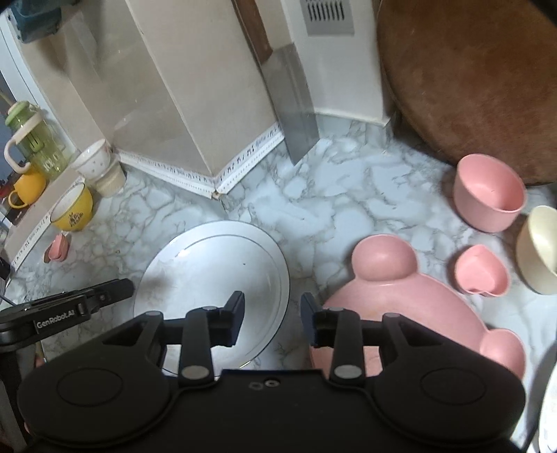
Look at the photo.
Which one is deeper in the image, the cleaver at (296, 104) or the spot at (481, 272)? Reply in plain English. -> Farther: the cleaver
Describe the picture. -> A black gripper reaches over a marble-patterned counter holding plates, cups and bowls, with a cleaver and a large round wooden board against the wall.
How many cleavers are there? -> There is one cleaver.
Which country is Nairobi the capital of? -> Nairobi is the capital of Kenya.
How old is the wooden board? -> I can't tell its age from the photo.
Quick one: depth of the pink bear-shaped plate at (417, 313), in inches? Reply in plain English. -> 9.1 inches.
